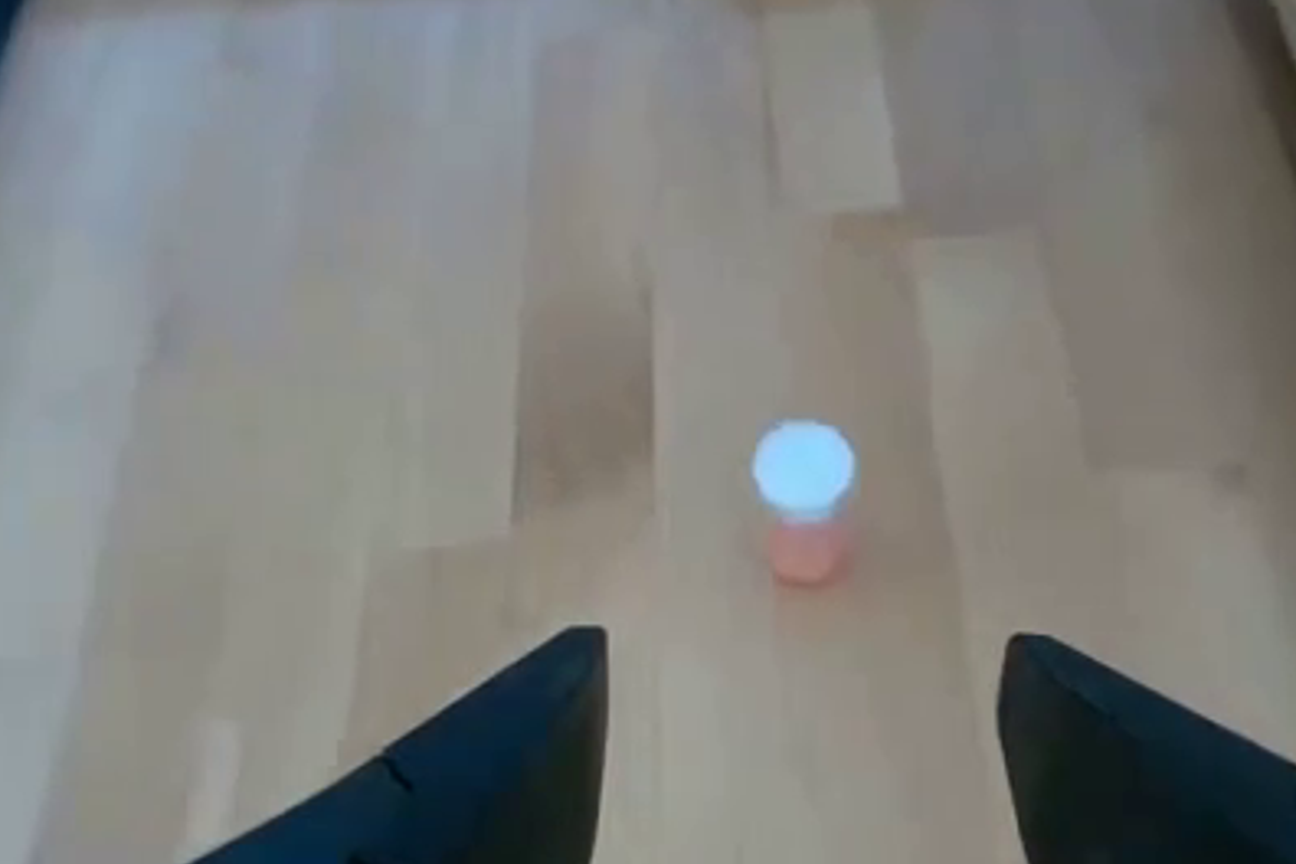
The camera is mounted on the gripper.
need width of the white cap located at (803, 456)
2.5 centimeters
